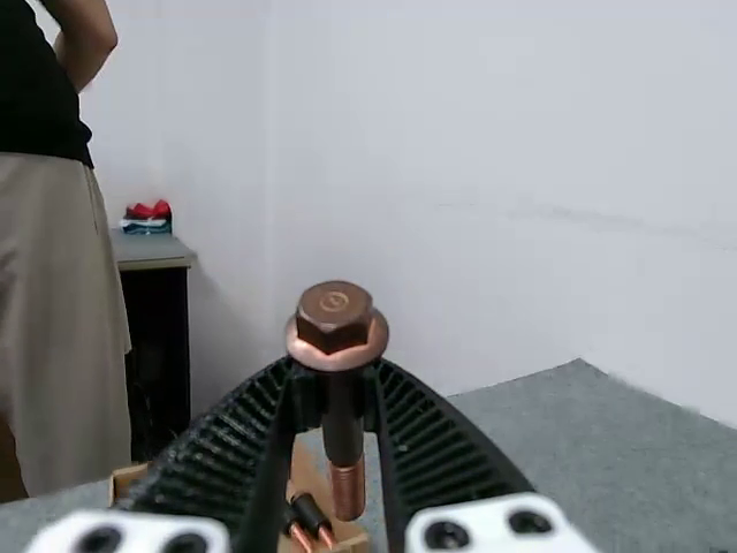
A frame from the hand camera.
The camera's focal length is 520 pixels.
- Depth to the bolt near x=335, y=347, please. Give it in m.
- 0.117 m.
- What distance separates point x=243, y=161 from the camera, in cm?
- 161.6 cm.
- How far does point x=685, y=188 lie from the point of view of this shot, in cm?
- 62.6 cm.
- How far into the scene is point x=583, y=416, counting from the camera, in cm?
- 62.7 cm.
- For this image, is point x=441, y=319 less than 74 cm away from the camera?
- Nope.
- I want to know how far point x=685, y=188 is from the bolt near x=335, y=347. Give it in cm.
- 65.8 cm.
